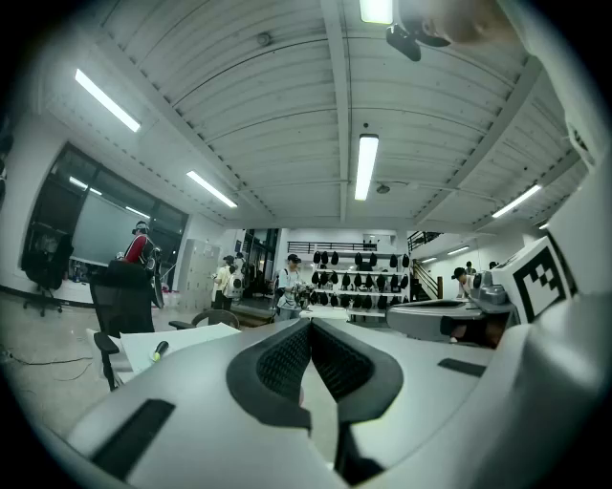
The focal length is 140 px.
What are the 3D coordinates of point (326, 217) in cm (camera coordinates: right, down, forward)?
(46.7, -77.9, 370.0)

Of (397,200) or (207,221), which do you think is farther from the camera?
(207,221)

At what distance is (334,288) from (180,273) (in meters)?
3.633

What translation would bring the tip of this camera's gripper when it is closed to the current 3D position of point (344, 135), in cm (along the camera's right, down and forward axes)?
(38.5, -127.9, 121.2)

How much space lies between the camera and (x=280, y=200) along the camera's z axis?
3107 mm

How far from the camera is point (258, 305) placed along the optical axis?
399.9 cm

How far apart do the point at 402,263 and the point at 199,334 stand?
10.521 feet

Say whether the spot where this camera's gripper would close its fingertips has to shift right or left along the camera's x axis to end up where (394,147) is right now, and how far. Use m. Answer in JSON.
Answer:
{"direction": "right", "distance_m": 1.114}

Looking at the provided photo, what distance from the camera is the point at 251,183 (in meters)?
2.569

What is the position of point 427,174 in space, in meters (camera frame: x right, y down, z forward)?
(1.901, -1.166, 1.774)

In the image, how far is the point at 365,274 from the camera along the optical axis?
271.3 cm

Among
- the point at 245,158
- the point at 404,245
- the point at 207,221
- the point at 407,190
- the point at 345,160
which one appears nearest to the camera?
the point at 345,160

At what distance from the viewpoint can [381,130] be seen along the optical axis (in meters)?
1.320

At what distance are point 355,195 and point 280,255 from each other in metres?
3.711

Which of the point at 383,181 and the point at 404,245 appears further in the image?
the point at 404,245

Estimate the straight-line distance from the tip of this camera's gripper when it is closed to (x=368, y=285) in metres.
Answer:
2.874

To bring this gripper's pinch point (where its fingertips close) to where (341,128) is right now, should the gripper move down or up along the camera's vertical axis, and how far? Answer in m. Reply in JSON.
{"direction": "up", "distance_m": 1.302}

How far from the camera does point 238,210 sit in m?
3.648

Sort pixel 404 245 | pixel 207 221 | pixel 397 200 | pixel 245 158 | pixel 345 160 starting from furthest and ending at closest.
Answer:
pixel 207 221 > pixel 404 245 > pixel 397 200 > pixel 245 158 > pixel 345 160

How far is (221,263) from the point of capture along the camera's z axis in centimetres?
386.7

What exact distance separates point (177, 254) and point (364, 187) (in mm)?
4465

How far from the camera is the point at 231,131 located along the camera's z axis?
145.3cm

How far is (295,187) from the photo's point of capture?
103.92 inches

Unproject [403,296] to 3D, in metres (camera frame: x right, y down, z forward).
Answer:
(1.874, 0.986, 2.496)

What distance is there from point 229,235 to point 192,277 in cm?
202.8

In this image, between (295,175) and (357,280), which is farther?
(357,280)

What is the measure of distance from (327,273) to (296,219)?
1.778 m
